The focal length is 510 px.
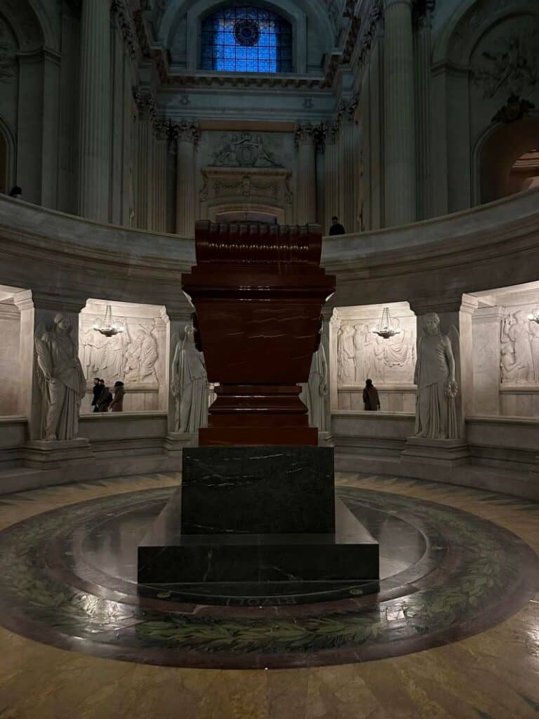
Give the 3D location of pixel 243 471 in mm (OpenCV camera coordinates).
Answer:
(-178, 757, 3484)

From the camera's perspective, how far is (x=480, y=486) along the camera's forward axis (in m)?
7.37

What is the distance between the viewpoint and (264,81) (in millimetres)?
18859

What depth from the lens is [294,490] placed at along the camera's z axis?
11.5ft

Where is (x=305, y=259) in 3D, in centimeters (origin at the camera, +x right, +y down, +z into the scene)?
(26, -71, 367)

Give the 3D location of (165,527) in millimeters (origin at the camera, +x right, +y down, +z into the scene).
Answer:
(-735, 1185, 3631)

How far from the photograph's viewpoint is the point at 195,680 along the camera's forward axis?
91.0 inches

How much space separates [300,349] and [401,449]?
6.17 meters

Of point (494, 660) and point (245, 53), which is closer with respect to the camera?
point (494, 660)

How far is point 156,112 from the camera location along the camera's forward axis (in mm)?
18703

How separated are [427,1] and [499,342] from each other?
9.87 metres

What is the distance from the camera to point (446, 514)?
559 cm

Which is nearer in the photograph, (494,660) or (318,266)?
(494,660)

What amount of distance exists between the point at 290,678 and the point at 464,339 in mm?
7021

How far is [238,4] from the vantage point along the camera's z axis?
20.2 meters

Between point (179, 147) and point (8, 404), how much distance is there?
1333 cm

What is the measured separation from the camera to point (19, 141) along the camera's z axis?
516 inches

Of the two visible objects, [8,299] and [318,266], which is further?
[8,299]

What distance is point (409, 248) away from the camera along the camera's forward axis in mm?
8859

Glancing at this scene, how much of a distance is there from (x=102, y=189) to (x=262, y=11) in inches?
511

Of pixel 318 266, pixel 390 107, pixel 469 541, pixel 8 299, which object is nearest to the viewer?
pixel 318 266

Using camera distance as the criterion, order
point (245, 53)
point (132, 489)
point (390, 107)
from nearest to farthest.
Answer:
1. point (132, 489)
2. point (390, 107)
3. point (245, 53)

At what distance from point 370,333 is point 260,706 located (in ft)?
29.4
